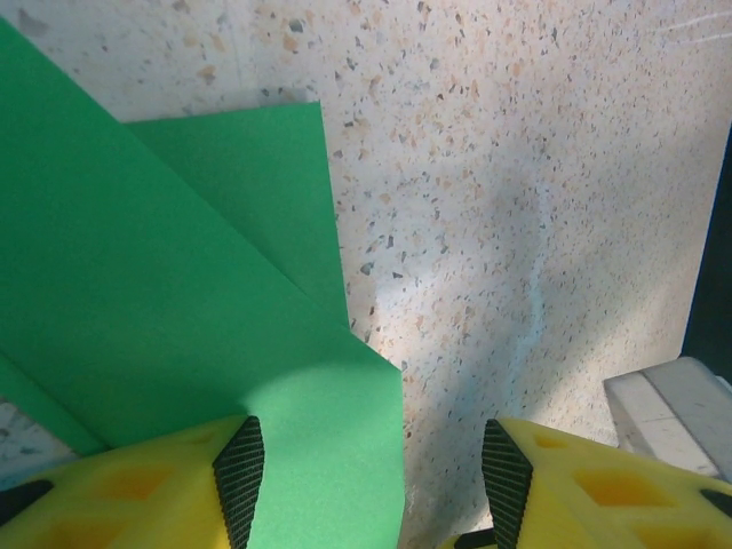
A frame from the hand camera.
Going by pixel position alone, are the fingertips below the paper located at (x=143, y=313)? Yes.
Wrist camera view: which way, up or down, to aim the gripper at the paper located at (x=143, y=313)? It has to go up to point at the paper located at (x=143, y=313).
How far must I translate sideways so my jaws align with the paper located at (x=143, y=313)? About 4 cm left.
